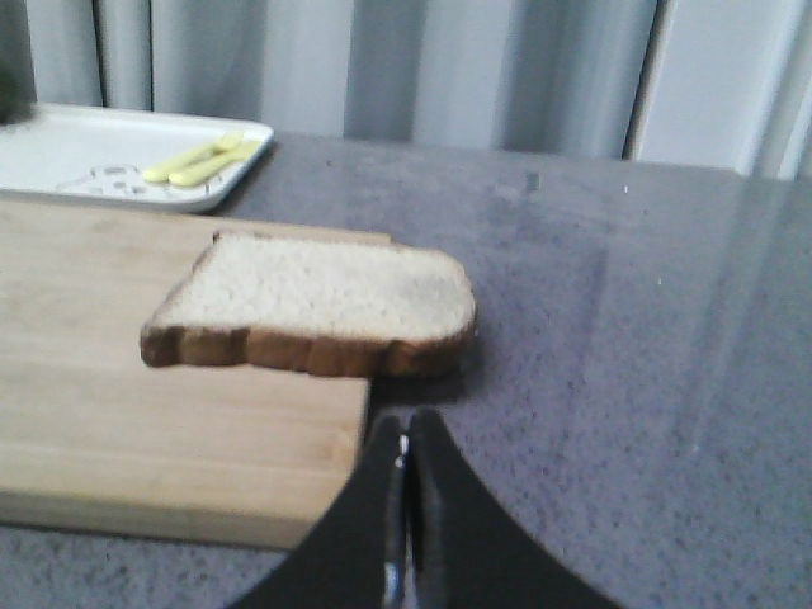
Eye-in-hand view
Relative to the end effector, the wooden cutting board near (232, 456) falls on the left.
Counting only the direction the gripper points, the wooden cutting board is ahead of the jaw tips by three inches.
